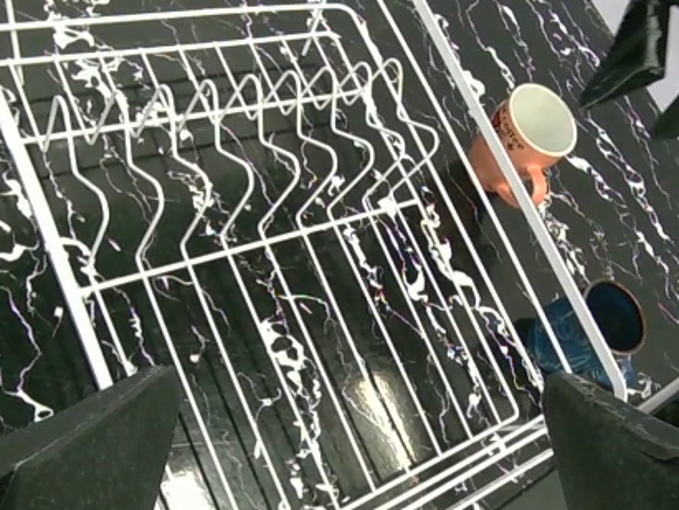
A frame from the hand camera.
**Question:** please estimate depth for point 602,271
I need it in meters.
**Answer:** 0.616 m

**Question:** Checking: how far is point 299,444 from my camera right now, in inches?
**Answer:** 17.2 in

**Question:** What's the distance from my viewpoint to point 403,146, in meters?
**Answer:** 0.585 m

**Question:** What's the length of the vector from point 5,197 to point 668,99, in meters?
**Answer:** 0.721 m

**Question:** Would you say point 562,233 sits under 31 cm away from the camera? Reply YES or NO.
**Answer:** NO

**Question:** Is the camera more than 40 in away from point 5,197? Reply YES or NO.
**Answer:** NO

